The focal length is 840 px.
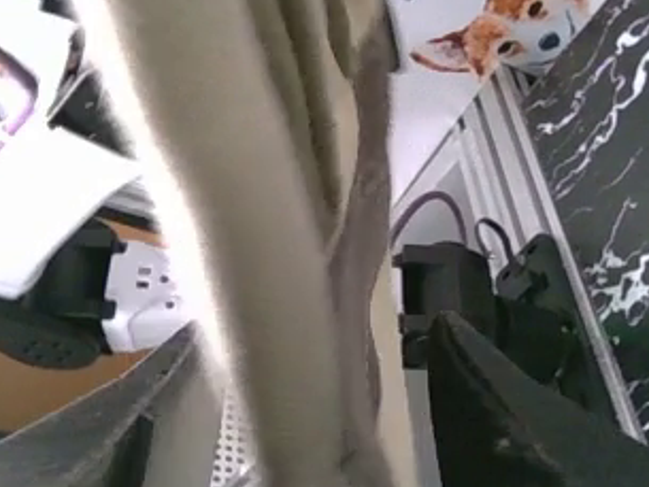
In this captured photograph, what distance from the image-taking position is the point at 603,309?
604 mm

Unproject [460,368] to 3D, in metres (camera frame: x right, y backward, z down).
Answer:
(0.018, -0.112, 0.017)

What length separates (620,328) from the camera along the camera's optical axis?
22.98 inches

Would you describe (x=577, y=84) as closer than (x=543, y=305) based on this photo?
No

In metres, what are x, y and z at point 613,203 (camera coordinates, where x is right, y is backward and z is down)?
(0.218, -0.624, -0.031)

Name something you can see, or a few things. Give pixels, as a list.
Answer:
- glove [237, 124]

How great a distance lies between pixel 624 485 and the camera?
72 mm

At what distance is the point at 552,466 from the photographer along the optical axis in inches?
3.10

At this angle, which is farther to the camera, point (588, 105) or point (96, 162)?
point (588, 105)

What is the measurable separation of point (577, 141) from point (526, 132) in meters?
0.076

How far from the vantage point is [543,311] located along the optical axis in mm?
618

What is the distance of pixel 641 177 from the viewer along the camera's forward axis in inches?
23.82

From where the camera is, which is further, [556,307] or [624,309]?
[556,307]

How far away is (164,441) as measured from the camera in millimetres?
95

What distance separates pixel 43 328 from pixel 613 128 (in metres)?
0.444

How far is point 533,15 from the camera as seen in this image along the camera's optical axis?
0.783 meters
